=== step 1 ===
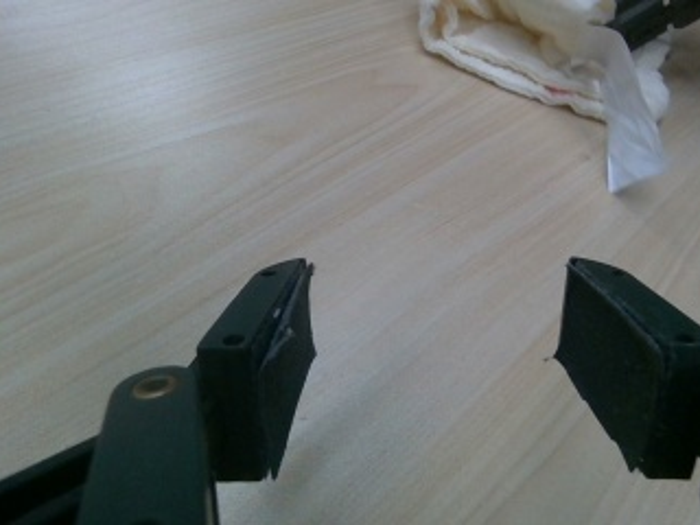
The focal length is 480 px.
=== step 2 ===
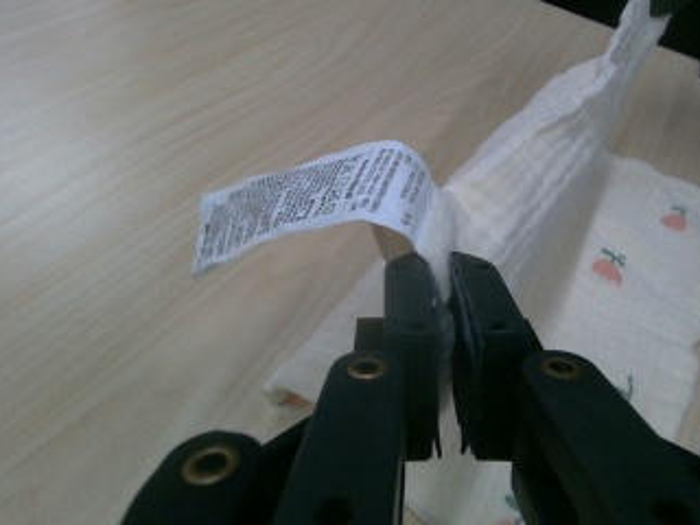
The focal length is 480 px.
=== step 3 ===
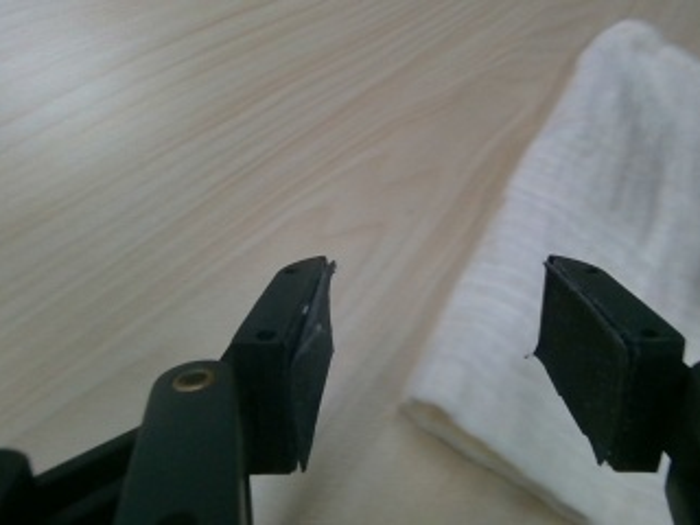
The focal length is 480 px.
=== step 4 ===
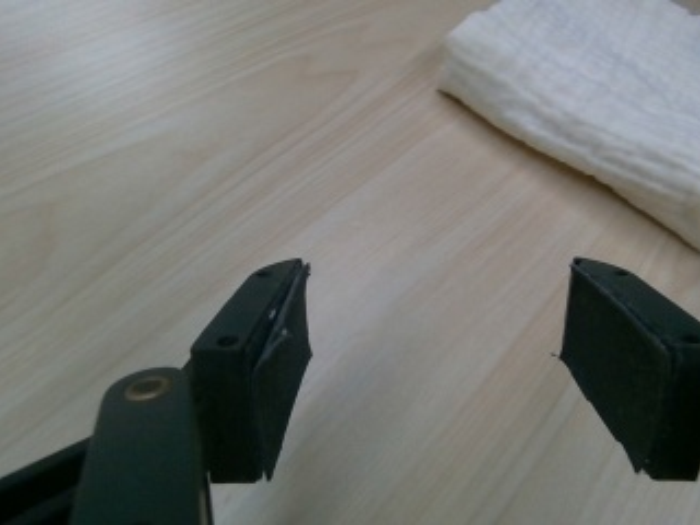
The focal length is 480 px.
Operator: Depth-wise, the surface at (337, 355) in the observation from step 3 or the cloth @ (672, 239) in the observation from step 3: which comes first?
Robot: the surface at (337, 355) in the observation from step 3
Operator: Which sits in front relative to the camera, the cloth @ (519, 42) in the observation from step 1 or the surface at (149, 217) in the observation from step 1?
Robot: the surface at (149, 217) in the observation from step 1
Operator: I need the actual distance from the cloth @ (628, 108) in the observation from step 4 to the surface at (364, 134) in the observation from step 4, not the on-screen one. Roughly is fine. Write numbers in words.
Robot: five inches
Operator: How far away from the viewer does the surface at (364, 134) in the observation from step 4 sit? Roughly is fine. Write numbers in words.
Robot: eight inches
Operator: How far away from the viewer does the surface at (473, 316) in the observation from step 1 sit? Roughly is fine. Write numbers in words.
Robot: seven inches
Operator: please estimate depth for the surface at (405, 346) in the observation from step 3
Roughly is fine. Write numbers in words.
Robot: six inches
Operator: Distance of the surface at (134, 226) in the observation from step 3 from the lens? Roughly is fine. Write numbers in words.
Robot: seven inches
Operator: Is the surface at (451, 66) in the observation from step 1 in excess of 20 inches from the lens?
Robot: no
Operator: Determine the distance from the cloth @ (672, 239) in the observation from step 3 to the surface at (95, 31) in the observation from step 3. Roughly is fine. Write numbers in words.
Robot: eleven inches
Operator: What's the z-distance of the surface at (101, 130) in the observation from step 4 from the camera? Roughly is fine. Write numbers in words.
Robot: seven inches
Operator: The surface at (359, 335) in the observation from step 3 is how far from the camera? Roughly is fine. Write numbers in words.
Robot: six inches
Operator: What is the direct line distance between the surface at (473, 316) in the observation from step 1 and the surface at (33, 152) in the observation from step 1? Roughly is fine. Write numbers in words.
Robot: seven inches
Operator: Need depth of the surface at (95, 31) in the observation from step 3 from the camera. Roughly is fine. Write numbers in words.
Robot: nine inches
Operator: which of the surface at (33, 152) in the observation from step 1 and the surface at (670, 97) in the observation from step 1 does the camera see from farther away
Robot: the surface at (670, 97) in the observation from step 1
